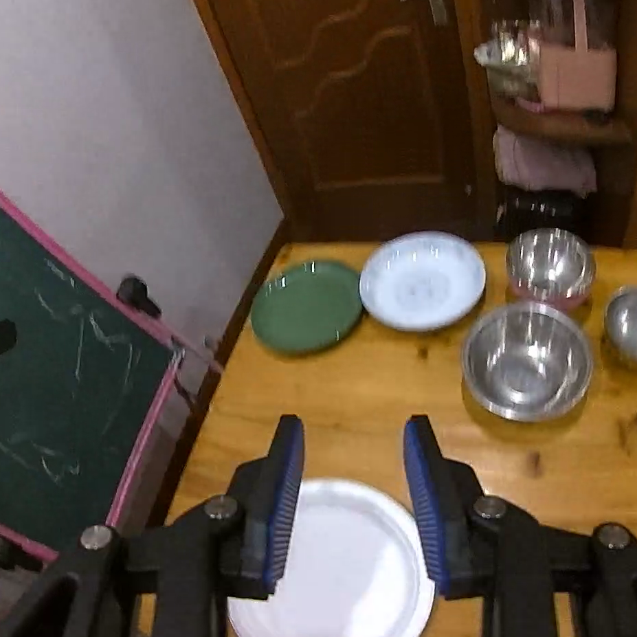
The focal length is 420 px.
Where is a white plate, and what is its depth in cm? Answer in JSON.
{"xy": [421, 280], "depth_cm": 60.0}
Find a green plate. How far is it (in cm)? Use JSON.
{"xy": [303, 310], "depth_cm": 62.2}
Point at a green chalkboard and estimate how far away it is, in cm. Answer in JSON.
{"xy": [40, 434], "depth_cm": 54.5}
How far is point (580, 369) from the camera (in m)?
0.415
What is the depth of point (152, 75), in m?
0.998
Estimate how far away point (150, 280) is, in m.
1.106
